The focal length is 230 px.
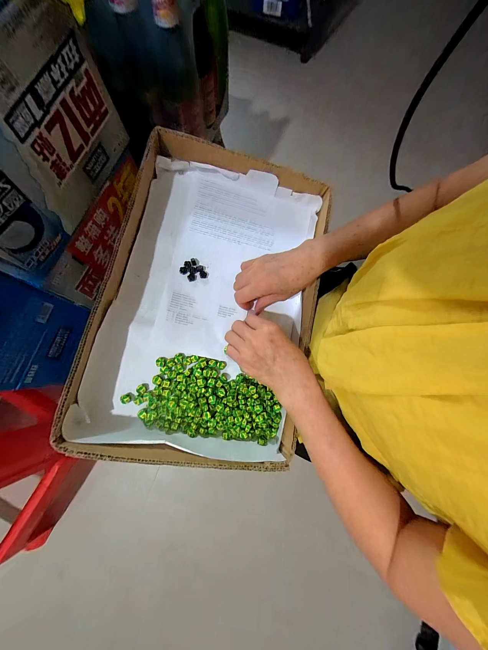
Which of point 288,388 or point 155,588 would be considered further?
point 155,588

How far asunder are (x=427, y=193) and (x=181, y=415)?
0.434m

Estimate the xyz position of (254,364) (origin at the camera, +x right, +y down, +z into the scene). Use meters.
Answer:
(0.013, 0.049, 0.290)

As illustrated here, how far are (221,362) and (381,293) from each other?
0.225 meters

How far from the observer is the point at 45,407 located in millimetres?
581

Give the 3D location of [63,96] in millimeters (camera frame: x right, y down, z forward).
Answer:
(-211, -269, 271)

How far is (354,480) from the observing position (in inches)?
9.72

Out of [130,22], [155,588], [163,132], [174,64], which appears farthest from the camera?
[155,588]

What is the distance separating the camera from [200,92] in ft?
1.578

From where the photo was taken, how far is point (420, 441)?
152mm

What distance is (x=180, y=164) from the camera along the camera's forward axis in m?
0.361

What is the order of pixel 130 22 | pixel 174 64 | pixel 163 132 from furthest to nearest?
pixel 174 64 → pixel 130 22 → pixel 163 132

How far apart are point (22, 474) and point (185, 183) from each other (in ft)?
2.130

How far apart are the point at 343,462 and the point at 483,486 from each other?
5.72 inches

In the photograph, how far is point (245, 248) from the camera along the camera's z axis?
38.2 centimetres

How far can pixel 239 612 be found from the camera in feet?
2.322

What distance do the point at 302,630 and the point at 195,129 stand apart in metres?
1.462

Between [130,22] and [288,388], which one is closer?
[288,388]

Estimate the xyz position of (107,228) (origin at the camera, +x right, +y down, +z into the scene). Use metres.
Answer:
(-0.244, -0.172, 0.412)

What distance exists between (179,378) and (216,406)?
0.065 m

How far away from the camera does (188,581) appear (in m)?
0.722

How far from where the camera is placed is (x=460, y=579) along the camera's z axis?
5.27 inches

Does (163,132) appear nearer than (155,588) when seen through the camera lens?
Yes
